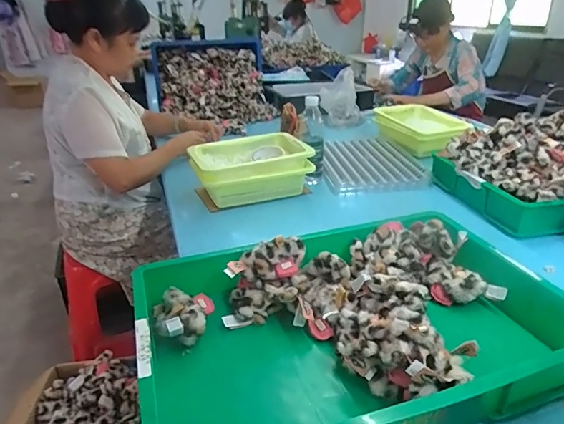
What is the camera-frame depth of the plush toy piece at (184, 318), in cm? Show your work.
Opposite edges: (155, 305), (201, 335)
Physical size across the view ≈ 7.9 cm
Size in the image = √((201 − 155)² + (335 − 305)²) = 55 px
Focal length ≈ 430 px
Distance from the camera = focal length × physical size / size in the image = 430 × 7.9 / 55 = 61.8 cm
